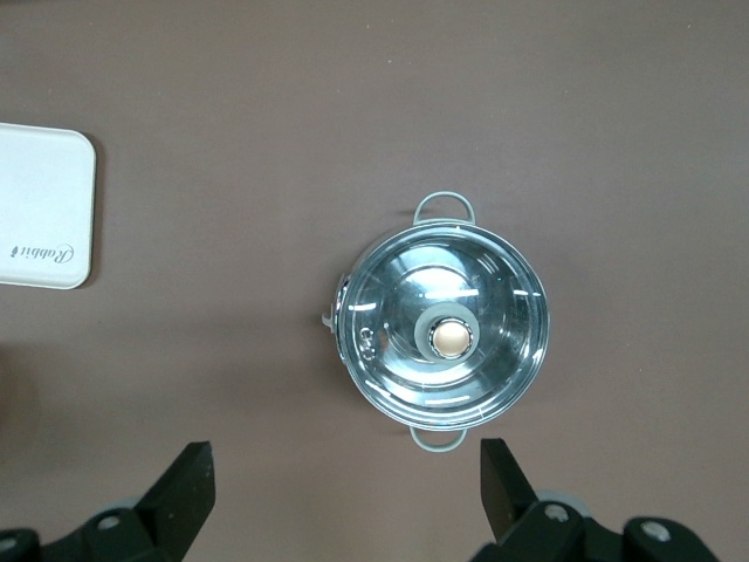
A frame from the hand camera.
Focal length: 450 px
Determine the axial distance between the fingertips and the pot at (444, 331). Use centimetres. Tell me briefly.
The along-axis distance from the fingertips to the pot at (444, 331) works out to 29.8 centimetres.
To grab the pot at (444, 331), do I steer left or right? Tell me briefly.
Relative to my fingers, the pot at (444, 331) is on my right.
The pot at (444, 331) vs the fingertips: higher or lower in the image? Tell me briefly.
In the image, the pot at (444, 331) appears higher than the fingertips.
